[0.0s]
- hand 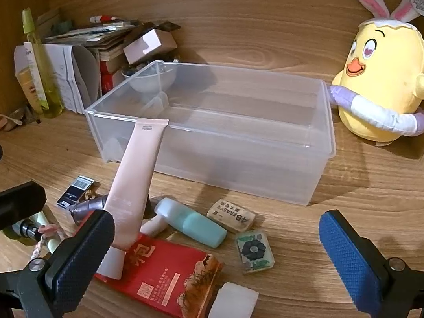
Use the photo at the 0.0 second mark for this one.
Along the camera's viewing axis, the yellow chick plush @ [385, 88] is 23.3 cm out.
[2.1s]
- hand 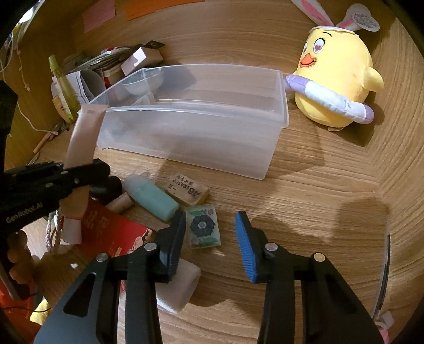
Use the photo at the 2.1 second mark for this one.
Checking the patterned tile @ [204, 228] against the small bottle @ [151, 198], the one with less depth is the patterned tile.
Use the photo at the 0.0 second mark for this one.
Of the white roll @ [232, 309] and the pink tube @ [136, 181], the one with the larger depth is the pink tube.
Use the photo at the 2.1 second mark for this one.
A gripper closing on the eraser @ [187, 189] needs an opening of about 2.6 cm.
